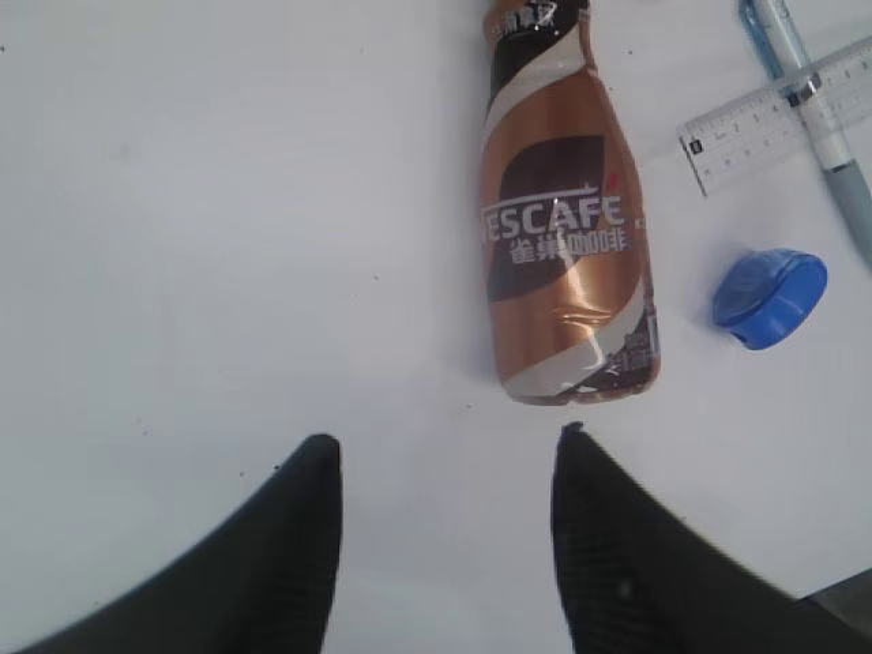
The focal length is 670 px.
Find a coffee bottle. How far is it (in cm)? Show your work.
Location: (560, 239)
Edges: (480, 209), (641, 189)
Apparent size = √((641 - 480)² + (209 - 189)²) = 162 px
Physical size ≈ 5.4 cm
Distance from the camera = focal length · physical size / apparent size = 670 · 5.4 / 162 = 22.3 cm
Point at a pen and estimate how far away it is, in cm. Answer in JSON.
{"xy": [815, 96], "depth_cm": 27.2}
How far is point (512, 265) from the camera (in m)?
0.221
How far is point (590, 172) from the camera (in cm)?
21.4
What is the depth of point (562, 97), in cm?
21.8
